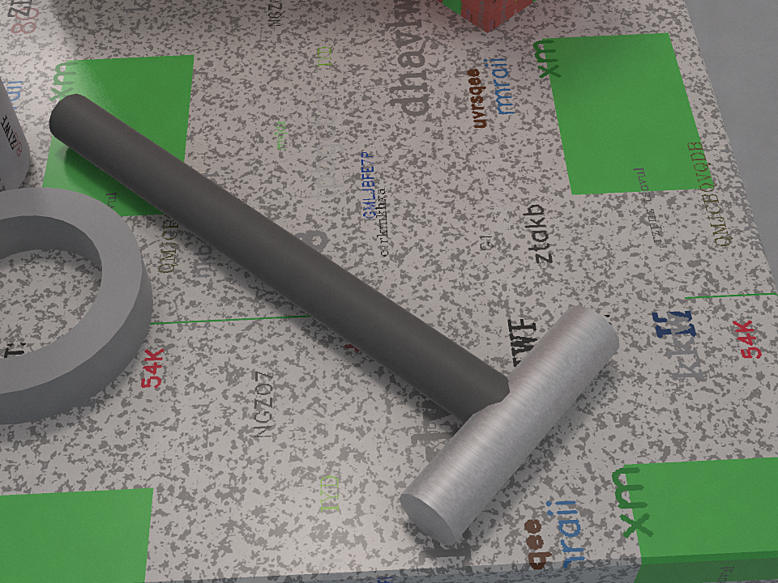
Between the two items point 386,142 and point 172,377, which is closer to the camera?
point 172,377

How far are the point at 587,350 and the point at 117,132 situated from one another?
0.242 metres

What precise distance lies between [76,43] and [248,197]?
0.152 meters

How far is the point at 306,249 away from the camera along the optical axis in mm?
467

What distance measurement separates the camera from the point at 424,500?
39.3cm

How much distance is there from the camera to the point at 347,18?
0.594 metres

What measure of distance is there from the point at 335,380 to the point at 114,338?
9.3 centimetres

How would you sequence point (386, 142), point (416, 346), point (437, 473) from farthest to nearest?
point (386, 142), point (416, 346), point (437, 473)

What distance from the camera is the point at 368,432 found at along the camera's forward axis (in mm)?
440

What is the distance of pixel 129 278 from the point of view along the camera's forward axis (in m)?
0.460

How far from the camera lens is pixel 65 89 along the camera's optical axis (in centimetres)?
56.5

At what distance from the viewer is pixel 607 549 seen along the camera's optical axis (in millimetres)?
408

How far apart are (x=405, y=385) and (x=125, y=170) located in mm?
168

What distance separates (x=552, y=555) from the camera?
407 mm

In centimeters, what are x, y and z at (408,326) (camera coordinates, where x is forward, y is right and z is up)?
(44.0, 0.8, -1.4)

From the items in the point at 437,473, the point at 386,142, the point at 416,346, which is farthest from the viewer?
the point at 386,142

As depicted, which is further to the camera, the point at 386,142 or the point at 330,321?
the point at 386,142

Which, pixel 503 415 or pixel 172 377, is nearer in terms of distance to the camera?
pixel 503 415

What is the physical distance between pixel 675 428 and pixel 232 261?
8.04 inches

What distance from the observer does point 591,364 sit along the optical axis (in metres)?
0.433

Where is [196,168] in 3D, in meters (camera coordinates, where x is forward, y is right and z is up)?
(0.530, -0.094, 0.061)

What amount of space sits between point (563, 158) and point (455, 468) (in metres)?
0.192

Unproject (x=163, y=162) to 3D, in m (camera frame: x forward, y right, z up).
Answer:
(0.498, -0.104, 0.059)
